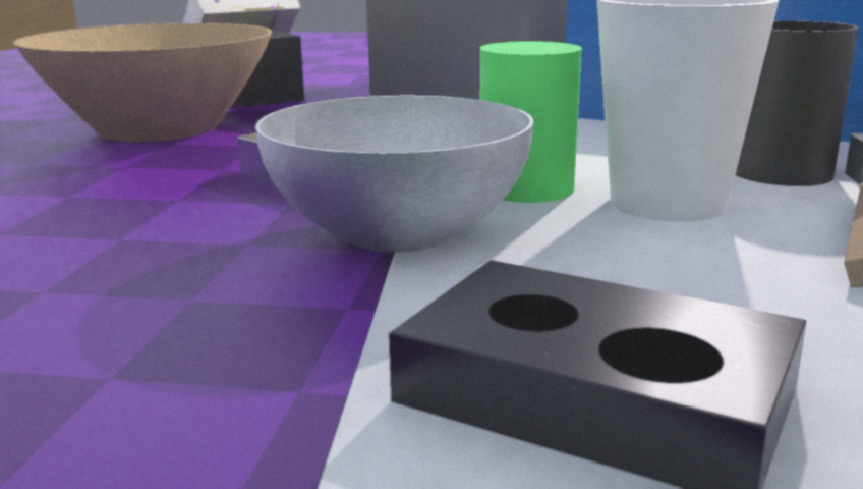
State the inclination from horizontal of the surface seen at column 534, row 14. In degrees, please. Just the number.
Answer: 90
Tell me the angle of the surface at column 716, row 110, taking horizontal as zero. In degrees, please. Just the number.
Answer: 83
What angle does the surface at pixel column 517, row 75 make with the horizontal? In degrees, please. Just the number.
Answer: 90
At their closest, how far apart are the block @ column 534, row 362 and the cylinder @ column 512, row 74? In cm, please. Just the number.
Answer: 12.5
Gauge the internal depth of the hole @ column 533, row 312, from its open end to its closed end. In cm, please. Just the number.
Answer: 0.7
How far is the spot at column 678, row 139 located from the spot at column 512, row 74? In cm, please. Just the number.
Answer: 7.6
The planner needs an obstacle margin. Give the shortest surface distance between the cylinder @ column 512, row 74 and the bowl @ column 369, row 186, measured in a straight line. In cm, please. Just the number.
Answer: 1.1
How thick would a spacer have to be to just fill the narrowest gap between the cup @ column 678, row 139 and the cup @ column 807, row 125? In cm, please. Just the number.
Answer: 2.7
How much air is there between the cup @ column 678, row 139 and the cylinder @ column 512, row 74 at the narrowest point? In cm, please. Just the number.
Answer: 1.0
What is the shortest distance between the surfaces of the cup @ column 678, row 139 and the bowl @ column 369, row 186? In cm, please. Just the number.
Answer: 4.1
